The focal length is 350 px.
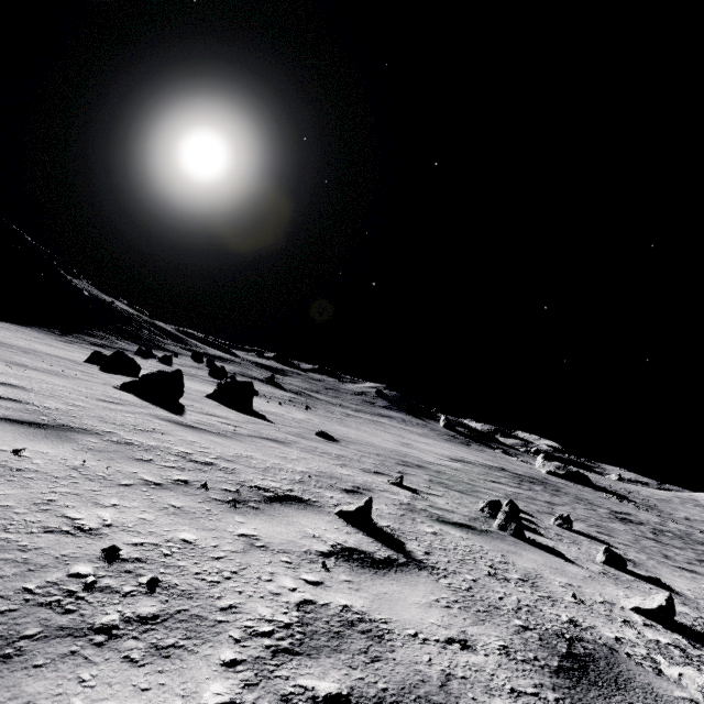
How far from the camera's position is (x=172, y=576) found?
4.58 feet

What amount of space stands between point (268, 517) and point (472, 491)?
796cm

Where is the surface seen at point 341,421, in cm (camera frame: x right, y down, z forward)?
(-76, 509, 2566)

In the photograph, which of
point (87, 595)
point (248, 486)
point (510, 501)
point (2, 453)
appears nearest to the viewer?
point (87, 595)

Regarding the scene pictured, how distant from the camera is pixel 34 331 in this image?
30.6m

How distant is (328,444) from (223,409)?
140 inches

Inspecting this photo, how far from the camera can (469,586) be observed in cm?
225

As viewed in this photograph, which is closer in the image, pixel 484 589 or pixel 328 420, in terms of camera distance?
pixel 484 589

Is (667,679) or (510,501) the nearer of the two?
(667,679)

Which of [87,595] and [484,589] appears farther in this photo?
[484,589]

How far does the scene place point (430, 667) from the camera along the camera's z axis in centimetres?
131

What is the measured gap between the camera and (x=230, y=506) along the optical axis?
2.42 meters

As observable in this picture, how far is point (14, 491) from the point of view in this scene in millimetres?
1723

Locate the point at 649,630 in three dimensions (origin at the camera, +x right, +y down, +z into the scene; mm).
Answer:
(2055, 1926, 2432)

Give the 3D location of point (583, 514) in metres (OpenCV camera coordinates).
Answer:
(8.78, 6.15, 13.35)

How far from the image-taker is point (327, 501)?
3.38m

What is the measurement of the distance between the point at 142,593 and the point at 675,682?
101 inches

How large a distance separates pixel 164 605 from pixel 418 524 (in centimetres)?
282

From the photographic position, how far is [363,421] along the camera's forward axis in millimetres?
32531

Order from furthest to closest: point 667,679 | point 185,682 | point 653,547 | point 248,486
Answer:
point 653,547 > point 248,486 > point 667,679 > point 185,682

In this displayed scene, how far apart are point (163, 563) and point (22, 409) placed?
3.04m

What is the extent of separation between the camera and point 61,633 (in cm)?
98

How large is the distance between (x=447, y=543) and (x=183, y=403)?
309 inches
